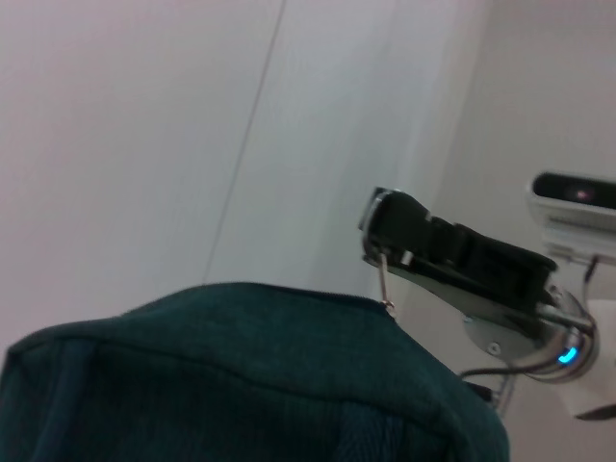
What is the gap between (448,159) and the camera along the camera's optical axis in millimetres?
1415

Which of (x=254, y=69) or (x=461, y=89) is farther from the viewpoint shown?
(x=461, y=89)

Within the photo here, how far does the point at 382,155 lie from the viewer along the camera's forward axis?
1.089 m

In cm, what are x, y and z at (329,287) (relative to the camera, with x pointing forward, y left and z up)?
(105.3, -5.0, -9.6)

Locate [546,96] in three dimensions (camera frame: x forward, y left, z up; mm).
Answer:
(1348, -556, 313)

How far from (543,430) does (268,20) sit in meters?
1.153

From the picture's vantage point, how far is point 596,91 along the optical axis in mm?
1309

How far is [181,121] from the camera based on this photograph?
57.3 centimetres

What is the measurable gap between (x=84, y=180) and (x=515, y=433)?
123.2cm

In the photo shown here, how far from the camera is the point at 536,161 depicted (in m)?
1.347

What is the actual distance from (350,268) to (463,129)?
519 mm

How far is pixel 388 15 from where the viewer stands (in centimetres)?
93.6

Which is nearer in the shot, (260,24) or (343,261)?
(260,24)

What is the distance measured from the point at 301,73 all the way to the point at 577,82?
85.4 centimetres

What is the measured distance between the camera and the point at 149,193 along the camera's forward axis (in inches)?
22.19

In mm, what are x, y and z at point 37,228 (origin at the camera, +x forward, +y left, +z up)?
(460, 206, 4)

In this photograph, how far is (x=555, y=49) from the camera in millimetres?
1350

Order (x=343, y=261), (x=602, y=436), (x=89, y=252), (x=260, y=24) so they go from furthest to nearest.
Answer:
(x=602, y=436), (x=343, y=261), (x=260, y=24), (x=89, y=252)

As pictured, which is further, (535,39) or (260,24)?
(535,39)

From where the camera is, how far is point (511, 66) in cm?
138.2

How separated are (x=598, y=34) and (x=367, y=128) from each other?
69.7cm

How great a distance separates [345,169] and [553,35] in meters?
0.732

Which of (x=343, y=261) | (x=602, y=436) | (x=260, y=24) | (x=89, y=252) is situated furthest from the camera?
(x=602, y=436)
